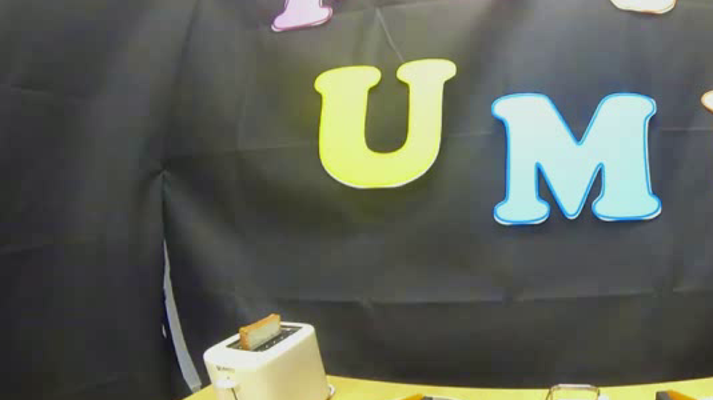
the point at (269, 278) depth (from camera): 110 centimeters
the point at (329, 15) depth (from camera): 111 centimeters
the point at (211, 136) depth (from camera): 125 centimeters
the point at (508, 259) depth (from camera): 83 centimeters
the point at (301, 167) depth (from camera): 108 centimeters
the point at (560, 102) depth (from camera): 81 centimeters
